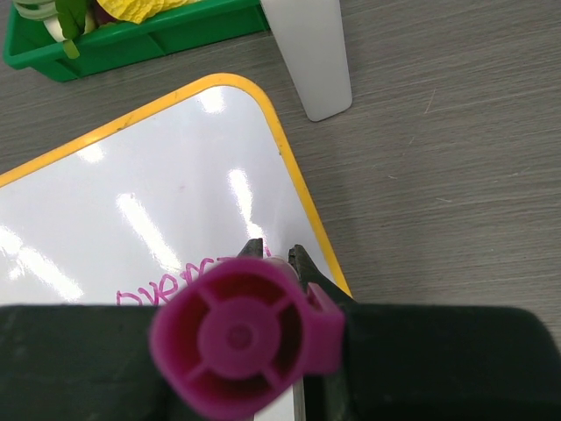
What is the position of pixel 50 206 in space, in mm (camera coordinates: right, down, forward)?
(-128, -2, 188)

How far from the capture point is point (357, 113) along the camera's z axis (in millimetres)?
328

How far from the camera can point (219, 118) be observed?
16.8 cm

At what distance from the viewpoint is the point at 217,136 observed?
0.17 m

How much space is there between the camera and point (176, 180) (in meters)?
0.18

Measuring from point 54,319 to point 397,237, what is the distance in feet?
0.95

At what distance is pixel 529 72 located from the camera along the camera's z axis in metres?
0.30

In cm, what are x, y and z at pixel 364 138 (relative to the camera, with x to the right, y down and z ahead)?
(7.7, -6.7, 32.1)

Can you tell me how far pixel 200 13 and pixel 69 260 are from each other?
26.4 centimetres

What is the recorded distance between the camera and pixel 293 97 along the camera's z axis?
35.0 cm

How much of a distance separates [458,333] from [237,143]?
0.15 m

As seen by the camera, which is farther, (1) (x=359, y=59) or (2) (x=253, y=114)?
(1) (x=359, y=59)

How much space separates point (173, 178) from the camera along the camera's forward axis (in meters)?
0.18

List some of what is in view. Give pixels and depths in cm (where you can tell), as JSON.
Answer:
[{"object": "magenta marker", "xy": [241, 337]}, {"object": "pink letters", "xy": [171, 284], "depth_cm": 19.9}, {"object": "whiteboard", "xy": [159, 194], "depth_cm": 18.2}]

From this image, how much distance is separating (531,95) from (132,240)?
0.33 meters

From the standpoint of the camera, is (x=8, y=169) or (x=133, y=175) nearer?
(x=133, y=175)

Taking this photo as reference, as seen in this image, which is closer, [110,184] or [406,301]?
[110,184]

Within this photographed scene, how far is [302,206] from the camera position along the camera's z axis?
180mm
